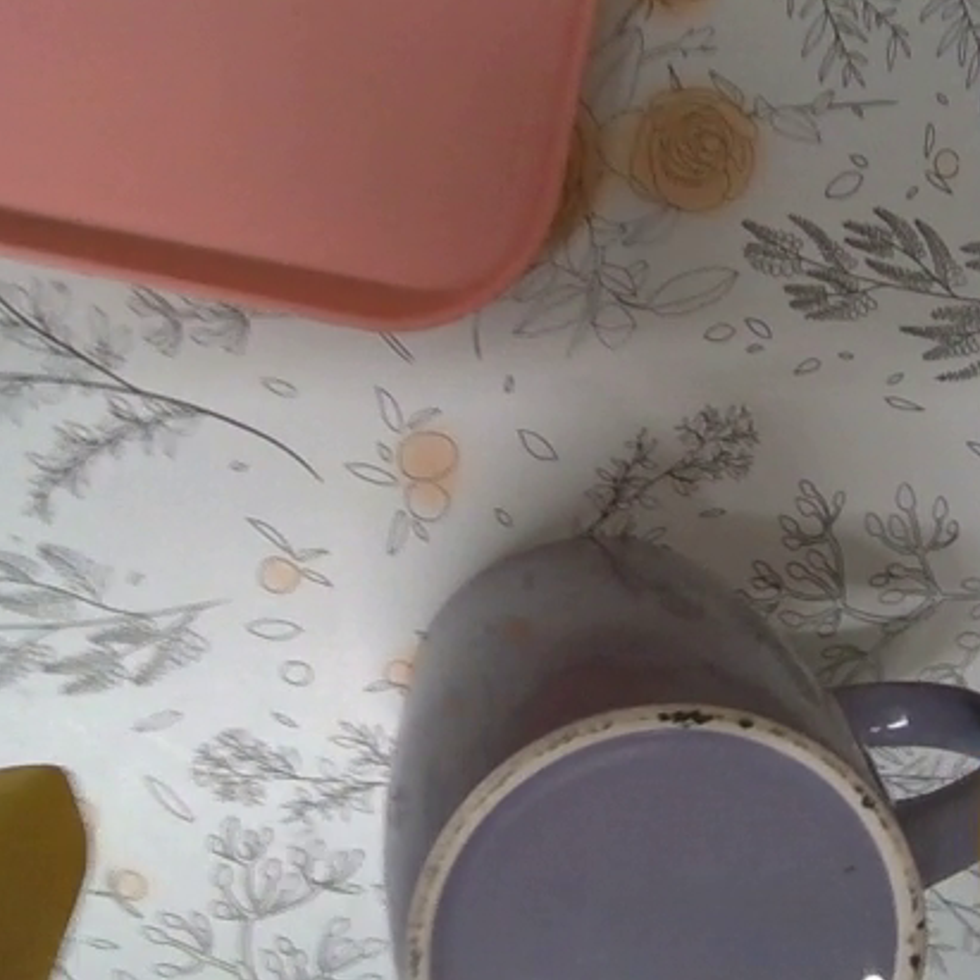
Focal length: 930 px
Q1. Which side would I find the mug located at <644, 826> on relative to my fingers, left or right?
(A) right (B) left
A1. (A) right

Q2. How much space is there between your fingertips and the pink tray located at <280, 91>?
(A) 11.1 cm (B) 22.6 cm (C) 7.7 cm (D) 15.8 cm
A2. (D) 15.8 cm

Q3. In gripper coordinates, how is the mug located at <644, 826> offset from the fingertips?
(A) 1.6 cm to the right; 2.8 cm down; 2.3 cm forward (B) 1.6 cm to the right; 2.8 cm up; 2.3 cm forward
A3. (A) 1.6 cm to the right; 2.8 cm down; 2.3 cm forward

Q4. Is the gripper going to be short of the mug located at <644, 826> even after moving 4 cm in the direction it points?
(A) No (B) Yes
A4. (A) No

